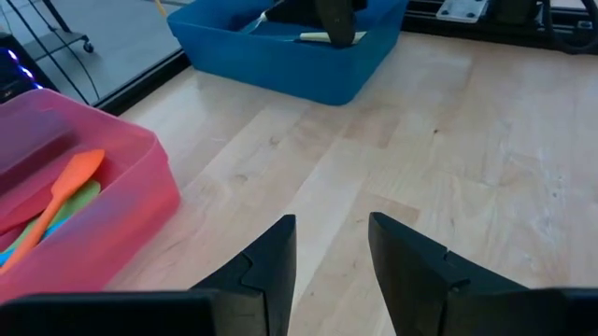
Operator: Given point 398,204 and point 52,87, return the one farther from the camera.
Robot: point 52,87
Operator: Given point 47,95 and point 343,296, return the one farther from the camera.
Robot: point 47,95
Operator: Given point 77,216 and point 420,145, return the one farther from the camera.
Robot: point 420,145
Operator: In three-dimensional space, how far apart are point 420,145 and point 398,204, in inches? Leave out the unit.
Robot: 2.8
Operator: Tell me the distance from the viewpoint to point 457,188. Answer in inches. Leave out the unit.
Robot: 9.3
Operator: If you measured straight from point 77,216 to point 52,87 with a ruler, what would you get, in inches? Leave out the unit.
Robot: 95.9
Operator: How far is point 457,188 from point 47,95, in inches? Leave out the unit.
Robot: 14.7
